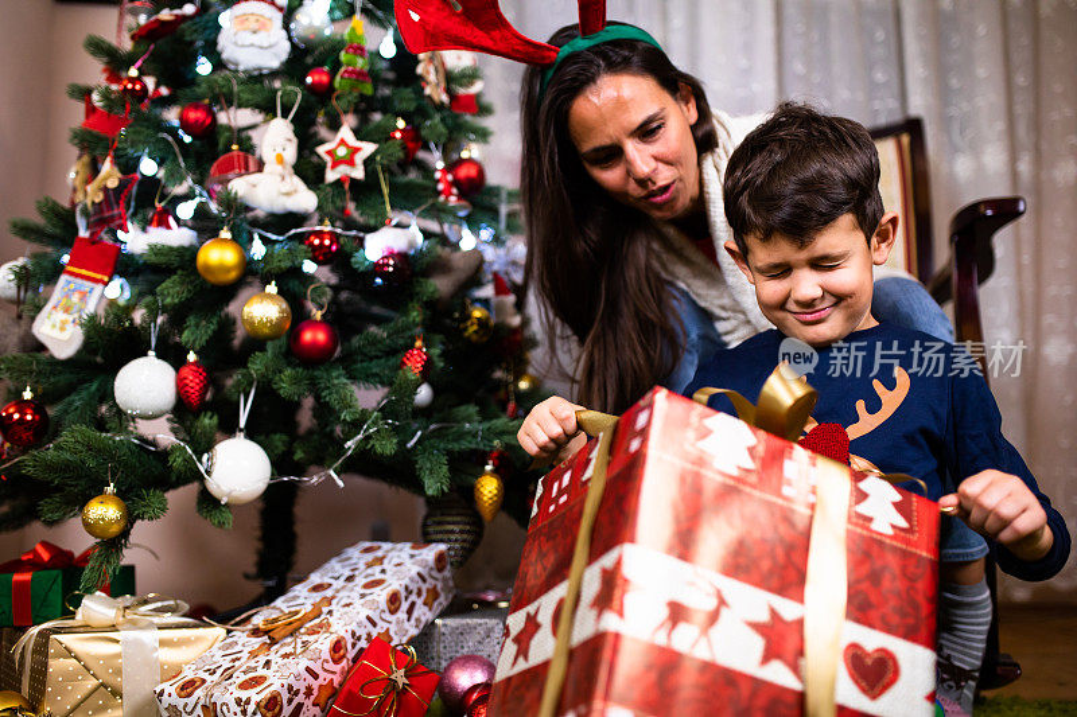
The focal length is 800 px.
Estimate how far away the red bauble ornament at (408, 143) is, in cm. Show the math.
Edges: (397, 126), (416, 155)
Real size ≈ 6.5 cm
Apparent size = √((416 - 397)² + (155 - 126)²) = 35 px
Depth = focal length × real size / apparent size = 800 × 6.5 / 35 = 148.6 cm
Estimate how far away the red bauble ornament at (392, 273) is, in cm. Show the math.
Edges: (373, 270), (411, 270)
Real size ≈ 6.6 cm
Apparent size = 411 - 373 = 38 px
Depth = focal length × real size / apparent size = 800 × 6.6 / 38 = 138.9 cm
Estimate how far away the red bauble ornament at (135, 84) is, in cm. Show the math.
Edges: (125, 75), (143, 102)
Real size ≈ 5.7 cm
Apparent size = √((143 - 125)² + (102 - 75)²) = 32 px
Depth = focal length × real size / apparent size = 800 × 5.7 / 32 = 142.5 cm
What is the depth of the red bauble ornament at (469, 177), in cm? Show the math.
Edges: (467, 157), (467, 196)
Real size ≈ 7.6 cm
Apparent size = 196 - 157 = 39 px
Depth = focal length × real size / apparent size = 800 × 7.6 / 39 = 155.9 cm
